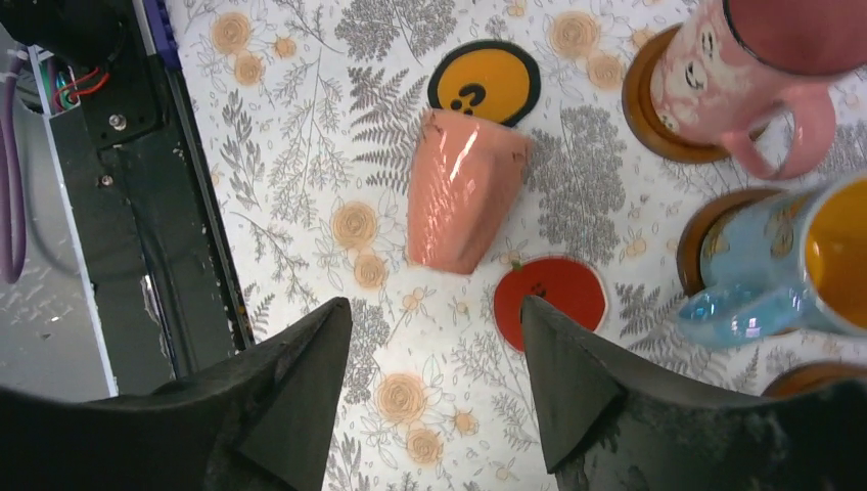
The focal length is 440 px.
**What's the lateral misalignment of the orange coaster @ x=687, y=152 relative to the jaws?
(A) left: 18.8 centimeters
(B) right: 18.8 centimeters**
(B) right: 18.8 centimeters

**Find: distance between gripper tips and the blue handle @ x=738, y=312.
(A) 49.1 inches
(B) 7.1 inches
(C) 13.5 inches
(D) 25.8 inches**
(B) 7.1 inches

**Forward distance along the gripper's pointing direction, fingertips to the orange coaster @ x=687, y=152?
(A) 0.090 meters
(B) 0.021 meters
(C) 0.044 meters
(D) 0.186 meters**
(D) 0.186 meters

